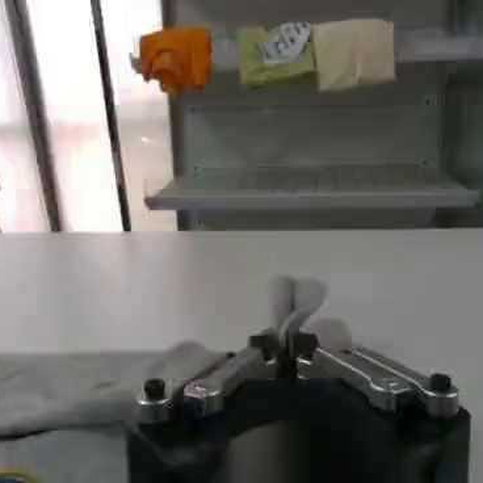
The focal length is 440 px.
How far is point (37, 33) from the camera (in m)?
1.74
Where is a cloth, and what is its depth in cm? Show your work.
Pixel: (353, 42)
Opposite edges: (315, 57), (393, 51)
Size in pixels = sqrt((393 - 315)^2 + (57 - 51)^2) = 78 px
Real size ≈ 18.9 cm
Distance = focal length * real size / size in pixels = 440 * 18.9 / 78 = 106.6 cm
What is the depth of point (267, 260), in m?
0.54
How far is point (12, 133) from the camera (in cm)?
189.7
